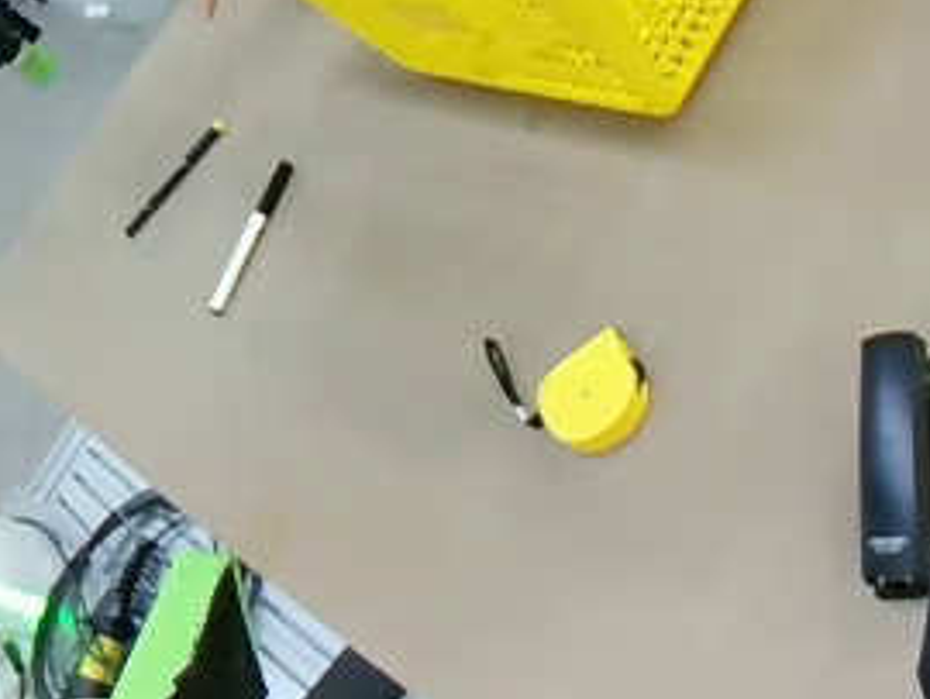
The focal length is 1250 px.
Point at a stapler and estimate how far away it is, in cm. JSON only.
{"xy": [900, 459], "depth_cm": 52.6}
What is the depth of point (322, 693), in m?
0.842
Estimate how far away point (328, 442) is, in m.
0.791
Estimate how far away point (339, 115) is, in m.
0.996
